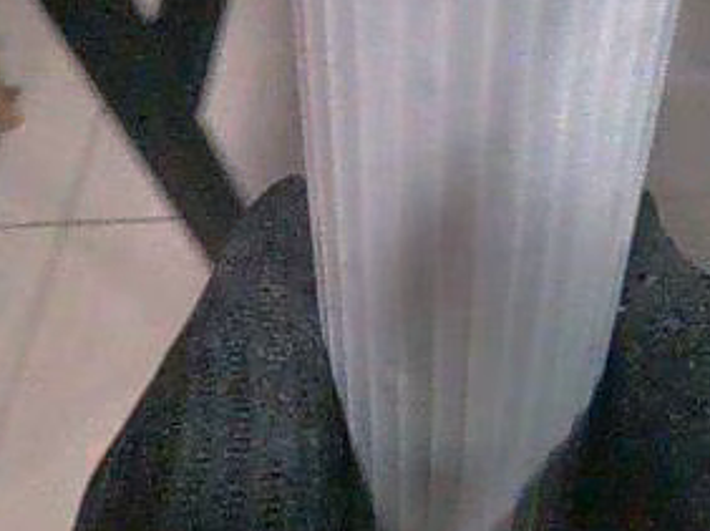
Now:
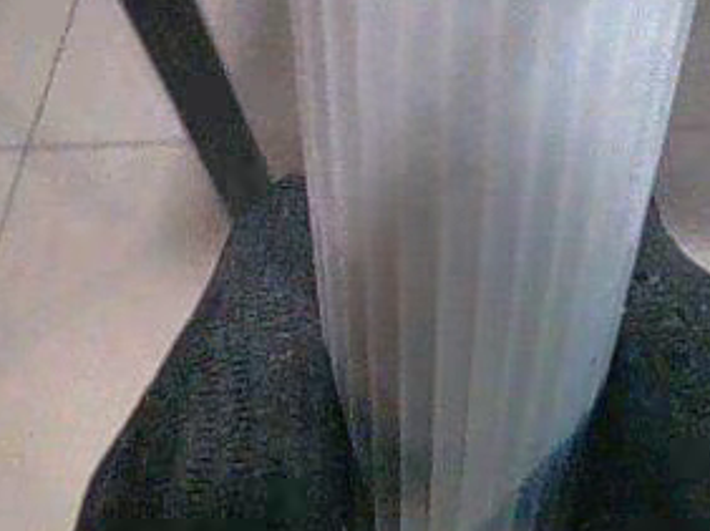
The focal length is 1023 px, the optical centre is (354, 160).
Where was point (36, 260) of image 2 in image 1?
[73, 339]
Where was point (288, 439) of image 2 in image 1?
on the gripper
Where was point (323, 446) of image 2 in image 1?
on the gripper
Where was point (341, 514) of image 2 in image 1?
on the gripper
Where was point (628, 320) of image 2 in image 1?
on the gripper
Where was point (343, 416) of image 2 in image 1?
on the gripper
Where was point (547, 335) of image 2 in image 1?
on the gripper
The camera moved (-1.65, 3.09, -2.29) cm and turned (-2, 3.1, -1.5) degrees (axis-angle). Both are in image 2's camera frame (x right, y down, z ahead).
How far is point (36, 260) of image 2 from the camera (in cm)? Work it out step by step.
In image 1: (73, 339)
Lens distortion: small
Corrected for the turn = (73, 339) rotated by (2, -3.1, 1.5) degrees = (10, 297)
Shift in y = 297 - 260 = 37 px
Pixels from centre = 297 - 160 = 137 px
Depth = (focal length · move down - pixels from centre · move ahead) / shift = (1023 · 3.09 - 137 · (-2.29)) / 37 = (3161.07 - (-313.73)) / 37 = 3474.8 / 37 = 93.9 cm
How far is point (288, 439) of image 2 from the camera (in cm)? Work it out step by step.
In image 1: it moves with the camera, so can't triangulate
Depth by eye ≈ 6.4 cm
